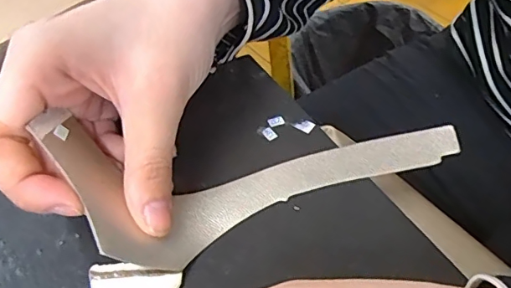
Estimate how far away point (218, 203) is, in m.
0.202
